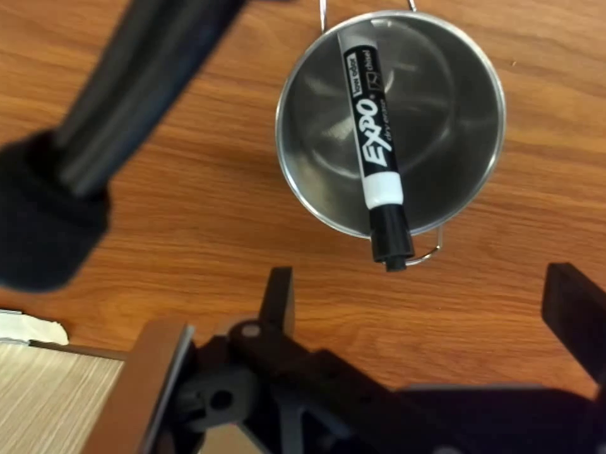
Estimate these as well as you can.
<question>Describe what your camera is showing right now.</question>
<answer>A black and white Expo dry erase marker rests across the top of a round, shiny metal pot with wire handles. The pot sits on a brown wood-grain surface, with a pale, finely striped item in the bottom left corner. Dark, blurry parts, some of them likely your gripper's, show at the edges of the view.</answer>
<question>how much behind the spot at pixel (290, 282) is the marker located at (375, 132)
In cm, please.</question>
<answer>6.3 cm</answer>
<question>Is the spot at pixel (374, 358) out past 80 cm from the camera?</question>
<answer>no</answer>
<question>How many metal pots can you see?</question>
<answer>There is one metal pot.</answer>
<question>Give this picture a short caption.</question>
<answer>Marker resting on a metal pot</answer>
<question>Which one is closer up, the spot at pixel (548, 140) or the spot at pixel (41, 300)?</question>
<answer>the spot at pixel (548, 140)</answer>
